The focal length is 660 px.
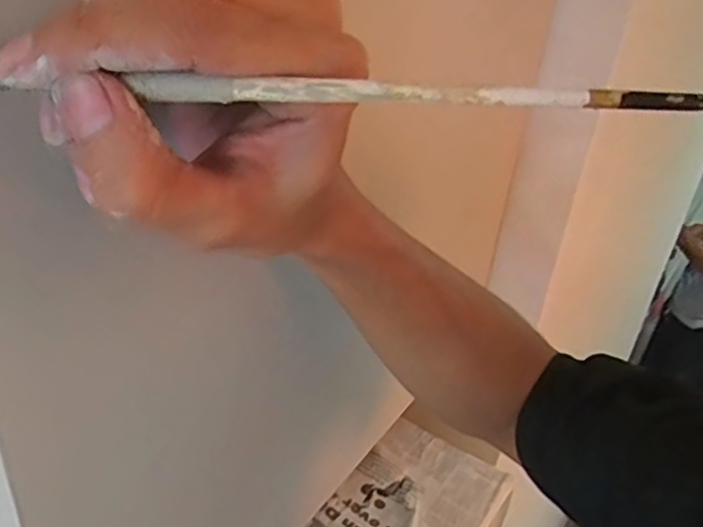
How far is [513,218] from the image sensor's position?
0.64 m

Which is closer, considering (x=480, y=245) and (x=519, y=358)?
(x=519, y=358)

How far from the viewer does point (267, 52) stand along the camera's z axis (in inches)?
6.18

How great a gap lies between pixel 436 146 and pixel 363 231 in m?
0.37

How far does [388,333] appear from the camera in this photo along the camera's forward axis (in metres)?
0.32

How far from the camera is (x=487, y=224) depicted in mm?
646

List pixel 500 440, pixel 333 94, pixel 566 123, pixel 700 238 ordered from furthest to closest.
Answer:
pixel 700 238, pixel 566 123, pixel 500 440, pixel 333 94

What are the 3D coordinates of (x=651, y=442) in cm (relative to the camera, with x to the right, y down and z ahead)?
(14.7, 8.8, 33.2)

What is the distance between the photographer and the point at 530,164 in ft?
1.96

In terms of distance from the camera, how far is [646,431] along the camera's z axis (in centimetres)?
33.6

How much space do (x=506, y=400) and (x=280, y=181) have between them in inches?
9.22

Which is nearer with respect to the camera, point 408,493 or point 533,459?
point 533,459

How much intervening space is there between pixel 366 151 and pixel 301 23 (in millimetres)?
461

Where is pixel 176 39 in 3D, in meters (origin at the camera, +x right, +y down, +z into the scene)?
(-0.039, -0.049, 0.145)

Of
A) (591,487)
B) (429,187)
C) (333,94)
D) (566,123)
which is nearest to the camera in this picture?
(333,94)

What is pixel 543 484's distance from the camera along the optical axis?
37.4cm

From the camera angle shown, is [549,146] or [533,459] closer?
[533,459]

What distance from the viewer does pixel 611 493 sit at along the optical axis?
0.34 m

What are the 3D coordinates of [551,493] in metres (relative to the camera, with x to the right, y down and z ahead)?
(0.111, 0.128, 0.373)

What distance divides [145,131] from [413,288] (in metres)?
0.17

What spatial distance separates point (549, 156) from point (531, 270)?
126 millimetres

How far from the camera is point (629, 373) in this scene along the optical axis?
0.37 m

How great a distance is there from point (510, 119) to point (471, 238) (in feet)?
0.44
